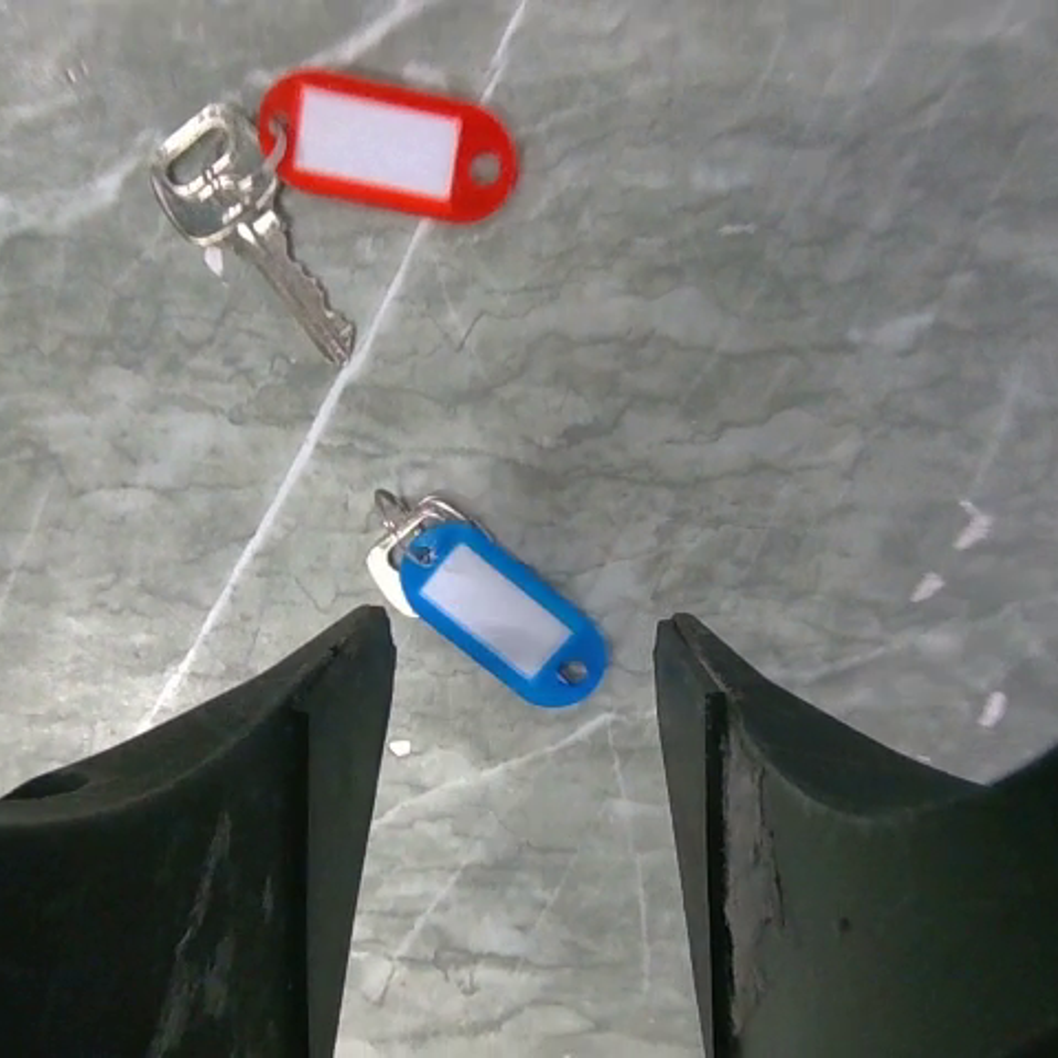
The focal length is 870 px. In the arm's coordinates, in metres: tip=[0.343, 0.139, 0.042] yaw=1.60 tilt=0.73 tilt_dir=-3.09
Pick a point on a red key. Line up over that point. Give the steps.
Red key: pixel (369, 142)
Going straight down, the gripper lands at: (547, 581)
Offset right in the image ≈ -0.034 m
Offset up in the image ≈ 0.085 m
Image right, in the arm's axes = (cos(yaw), sin(yaw)) = (cos(1.60), sin(1.60)) = (-0.029, 1.000)
Image up, in the arm's axes = (-sin(yaw), cos(yaw)) = (-1.000, -0.029)
Move = offset right × image right + offset up × image up = -0.034 × (-0.029, 1.000) + 0.085 × (-1.000, -0.029) = (-0.084, -0.036) m
New position = tip + move = (0.343, 0.139) + (-0.084, -0.036) = (0.259, 0.103) m
Length of the move = √((-0.084)² + (-0.036)²) = 0.091 m
Lined up to begin with (within 0.02 m)? 0.091 ≥ 0.02, so no
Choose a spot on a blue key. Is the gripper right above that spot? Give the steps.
Blue key: pixel (466, 585)
Going straight down, the gripper lands at: (547, 581)
Offset right in the image ≈ -0.016 m
Offset up in the image ≈ -0.001 m
Image right, in the arm's axes = (cos(yaw), sin(yaw)) = (cos(1.60), sin(1.60)) = (-0.029, 1.000)
Image up, in the arm's axes = (-sin(yaw), cos(yaw)) = (-1.000, -0.029)
Move = offset right × image right + offset up × image up = -0.016 × (-0.029, 1.000) + (-0.001) × (-1.000, -0.029) = (0.001, -0.016) m
New position = tip + move = (0.343, 0.139) + (0.001, -0.016) = (0.344, 0.123) m
Length of the move = √(0.001² + (-0.016)²) = 0.016 m
Lined up (within 0.02 m)? 0.016 < 0.02, so yes
